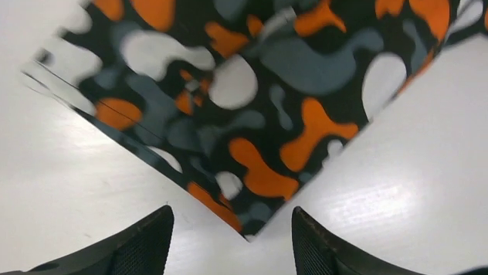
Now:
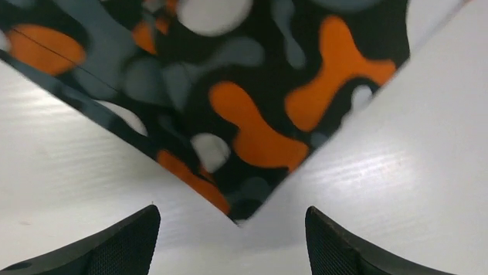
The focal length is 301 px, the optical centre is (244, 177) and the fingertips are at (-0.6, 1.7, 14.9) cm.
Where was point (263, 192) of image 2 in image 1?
[266, 215]
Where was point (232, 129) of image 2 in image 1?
[243, 169]
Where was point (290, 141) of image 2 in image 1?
[285, 178]
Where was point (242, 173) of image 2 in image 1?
[251, 200]
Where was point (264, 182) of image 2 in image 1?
[266, 207]
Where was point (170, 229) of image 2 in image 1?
[195, 244]
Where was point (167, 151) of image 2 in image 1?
[195, 183]
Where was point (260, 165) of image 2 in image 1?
[264, 195]
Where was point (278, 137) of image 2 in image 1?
[276, 175]
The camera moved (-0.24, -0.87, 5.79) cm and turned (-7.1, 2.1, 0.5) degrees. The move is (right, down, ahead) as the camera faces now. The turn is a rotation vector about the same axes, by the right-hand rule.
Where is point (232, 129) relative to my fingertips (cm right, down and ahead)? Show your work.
Same point in image 1: (243, 169)
Lens distortion: small
Corrected for the turn = (243, 169) rotated by (7.1, -2.1, -0.5) degrees = (232, 131)
Shift in y = 131 - 129 = 2 px, too small to triangulate
Depth ≈ 13.1 cm
Right of the camera = (x - centre x) × depth / focal length = (232 - 244) × 13.1 / 301 = -0.5 cm
Down from the camera = (y - centre y) × depth / focal length = (129 - 177) × 13.1 / 301 = -2.1 cm
From the fingertips = (right, down, depth) - fingertips = (-0.5, -2.1, 13.1) - (-0.6, 1.7, 14.9) = (0.1, -3.8, -1.8) cm
Between the fingers? no
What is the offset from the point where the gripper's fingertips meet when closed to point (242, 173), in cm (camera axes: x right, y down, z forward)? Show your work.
Same point in image 1: (251, 200)
Lens distortion: small, but the point shifts too little to triangulate reliably
Depth ≈ 14.1 cm
Right of the camera = (x - centre x) × depth / focal length = (242 - 244) × 14.1 / 301 = -0.1 cm
Down from the camera = (y - centre y) × depth / focal length = (173 - 177) × 14.1 / 301 = -0.2 cm
From the fingertips = (right, down, depth) - fingertips = (-0.1, -0.2, 14.1) - (-0.6, 1.7, 14.9) = (0.5, -1.9, -0.8) cm
Between the fingers? no
